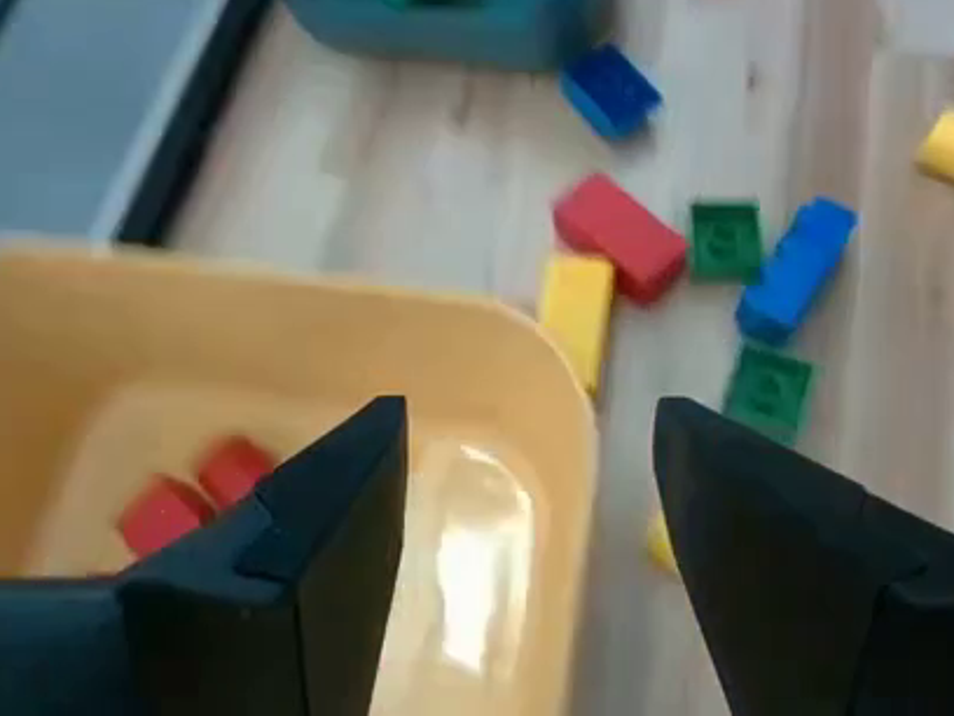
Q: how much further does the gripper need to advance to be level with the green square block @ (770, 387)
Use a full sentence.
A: The green square block @ (770, 387) lies ahead of the gripper tips, along the gripper axis, by 196 mm.
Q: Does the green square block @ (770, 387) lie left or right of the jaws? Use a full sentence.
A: To grasp the green square block @ (770, 387), the jaws have to slide right.
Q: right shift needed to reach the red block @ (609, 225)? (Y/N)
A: Y
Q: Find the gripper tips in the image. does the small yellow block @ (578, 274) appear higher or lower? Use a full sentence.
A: The small yellow block @ (578, 274) is higher in the image.
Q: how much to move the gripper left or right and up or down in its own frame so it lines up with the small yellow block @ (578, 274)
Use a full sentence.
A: Aligning the claw with the small yellow block @ (578, 274) in gripper coordinates takes 40 mm right and 52 mm down.
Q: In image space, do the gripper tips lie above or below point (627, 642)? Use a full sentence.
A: The gripper tips appear above point (627, 642) in the photo.
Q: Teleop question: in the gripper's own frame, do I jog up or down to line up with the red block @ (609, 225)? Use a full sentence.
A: In gripper coordinates, pointing straight at the red block @ (609, 225) requires the gripper to move down.
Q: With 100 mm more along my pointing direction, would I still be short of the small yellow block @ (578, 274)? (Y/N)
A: Y
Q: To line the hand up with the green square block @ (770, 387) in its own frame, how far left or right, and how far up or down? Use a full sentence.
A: The sideways and vertical offset from the gripper's axis to the green square block @ (770, 387) is 119 mm right and 90 mm down.
